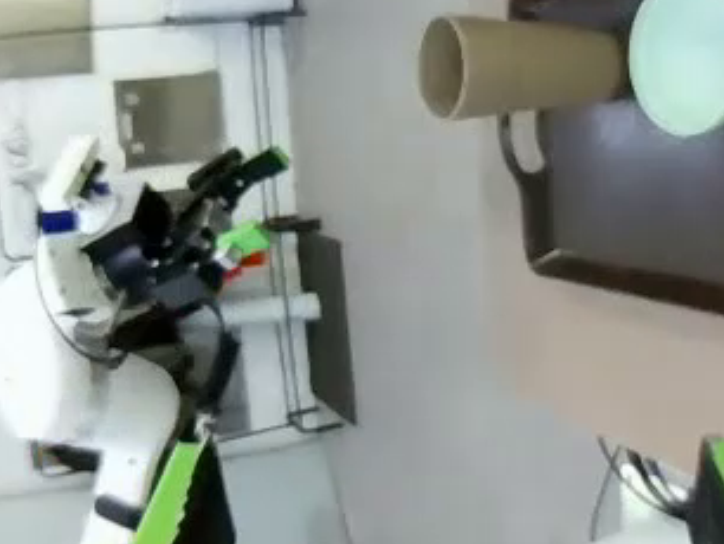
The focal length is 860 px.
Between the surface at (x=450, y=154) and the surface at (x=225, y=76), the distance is 1.71 m.
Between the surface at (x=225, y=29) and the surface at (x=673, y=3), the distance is 3.65 m.
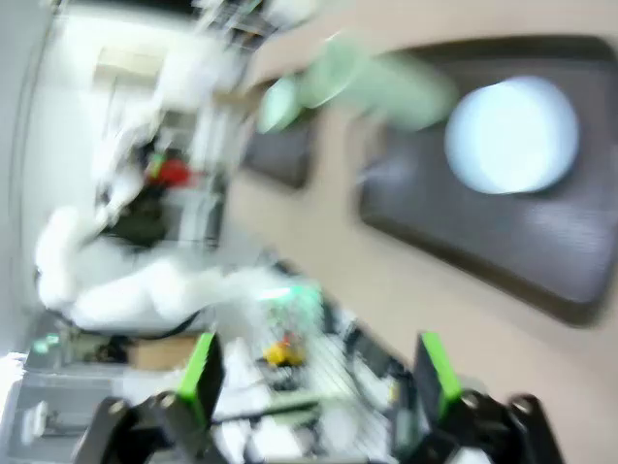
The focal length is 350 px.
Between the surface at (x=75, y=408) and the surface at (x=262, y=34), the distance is 4.14 m.
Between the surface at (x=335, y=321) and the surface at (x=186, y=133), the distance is 3.74 m.
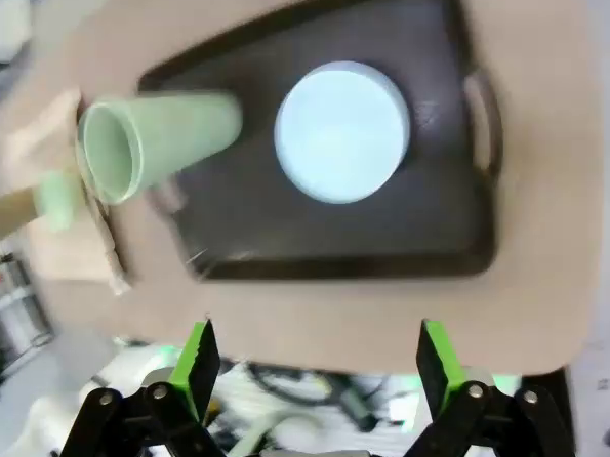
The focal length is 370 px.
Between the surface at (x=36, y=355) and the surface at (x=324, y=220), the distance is 4.29 m.
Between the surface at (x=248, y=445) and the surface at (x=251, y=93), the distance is 0.76 m.
